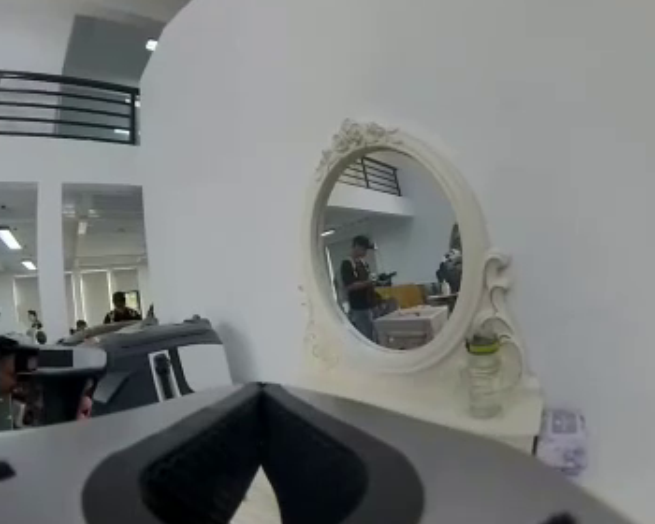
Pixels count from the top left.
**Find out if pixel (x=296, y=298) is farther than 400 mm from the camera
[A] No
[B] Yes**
B

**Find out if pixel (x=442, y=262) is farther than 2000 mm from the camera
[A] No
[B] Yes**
A

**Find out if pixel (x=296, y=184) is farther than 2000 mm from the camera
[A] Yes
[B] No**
B

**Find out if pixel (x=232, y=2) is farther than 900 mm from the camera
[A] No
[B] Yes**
B

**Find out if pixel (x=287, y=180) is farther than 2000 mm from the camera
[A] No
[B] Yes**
A

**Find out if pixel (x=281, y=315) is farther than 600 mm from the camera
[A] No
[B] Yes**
B

